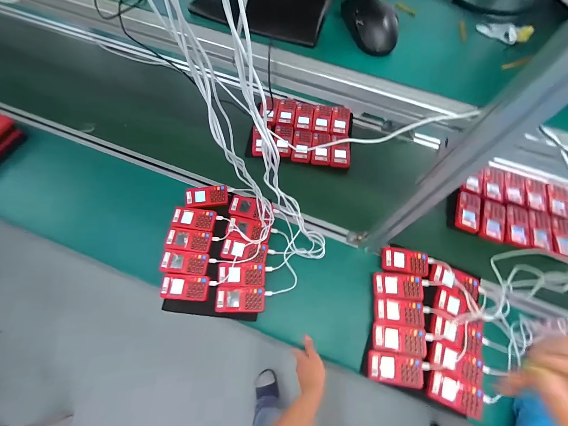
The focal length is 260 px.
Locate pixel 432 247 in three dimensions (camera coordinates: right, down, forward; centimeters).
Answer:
(44.5, 10.3, 77.9)

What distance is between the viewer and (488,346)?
620 mm

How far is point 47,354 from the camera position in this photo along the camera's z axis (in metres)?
1.21

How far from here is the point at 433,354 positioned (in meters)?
0.62

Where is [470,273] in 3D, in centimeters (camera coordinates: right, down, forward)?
(51.8, 17.0, 72.2)

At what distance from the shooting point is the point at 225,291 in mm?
668

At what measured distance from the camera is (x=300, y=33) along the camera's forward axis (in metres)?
0.46

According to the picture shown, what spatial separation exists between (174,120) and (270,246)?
0.57 m

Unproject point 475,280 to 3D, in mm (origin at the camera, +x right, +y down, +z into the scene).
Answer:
(519, 182, 703)

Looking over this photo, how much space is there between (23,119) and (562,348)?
5.151ft

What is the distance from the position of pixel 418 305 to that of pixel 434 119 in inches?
19.59

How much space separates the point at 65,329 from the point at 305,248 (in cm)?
136.5

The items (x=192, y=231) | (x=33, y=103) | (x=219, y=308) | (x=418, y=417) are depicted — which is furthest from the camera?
(x=418, y=417)

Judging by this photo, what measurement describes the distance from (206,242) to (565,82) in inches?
27.86

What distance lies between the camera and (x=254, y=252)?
714 mm

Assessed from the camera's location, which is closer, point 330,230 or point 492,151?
point 492,151

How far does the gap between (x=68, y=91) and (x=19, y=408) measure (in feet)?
4.46

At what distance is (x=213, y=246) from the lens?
72.6 centimetres

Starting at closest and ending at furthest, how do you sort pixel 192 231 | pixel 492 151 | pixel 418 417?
pixel 492 151
pixel 192 231
pixel 418 417

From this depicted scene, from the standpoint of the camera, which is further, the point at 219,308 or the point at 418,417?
the point at 418,417

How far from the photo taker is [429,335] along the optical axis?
63.6cm

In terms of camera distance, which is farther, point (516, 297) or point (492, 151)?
point (516, 297)

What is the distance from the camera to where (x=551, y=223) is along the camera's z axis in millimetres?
778
